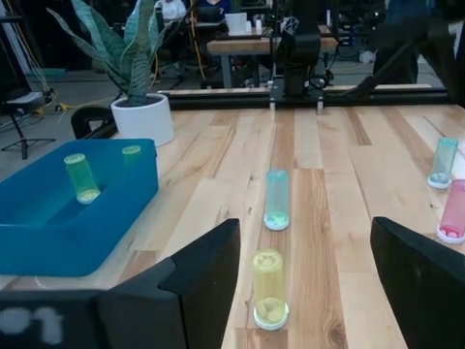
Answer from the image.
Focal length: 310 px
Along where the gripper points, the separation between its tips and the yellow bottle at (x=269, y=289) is 0.088 meters.
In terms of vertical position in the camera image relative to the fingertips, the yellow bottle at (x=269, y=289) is further down.
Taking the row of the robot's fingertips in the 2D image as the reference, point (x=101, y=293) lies below it.
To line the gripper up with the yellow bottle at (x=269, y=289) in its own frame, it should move 0.018 meters to the left and 0.097 meters down.
